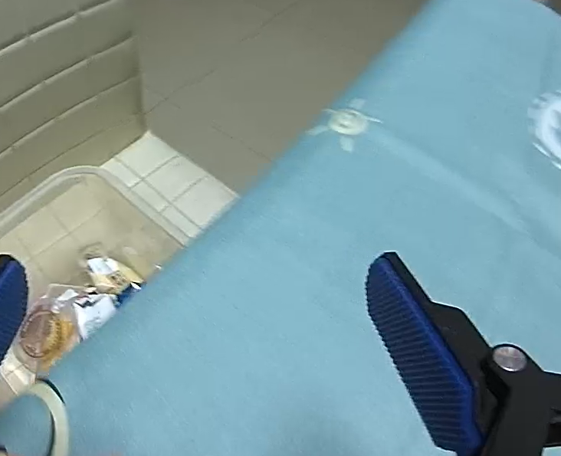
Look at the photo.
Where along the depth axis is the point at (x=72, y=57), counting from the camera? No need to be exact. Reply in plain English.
That's 478 millimetres.
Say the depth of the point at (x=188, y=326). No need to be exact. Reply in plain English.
About 232 millimetres from the camera.
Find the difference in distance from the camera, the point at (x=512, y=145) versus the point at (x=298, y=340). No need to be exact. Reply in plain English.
Something like 81 millimetres.
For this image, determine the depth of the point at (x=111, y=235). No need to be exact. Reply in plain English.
I'd estimate 530 millimetres.
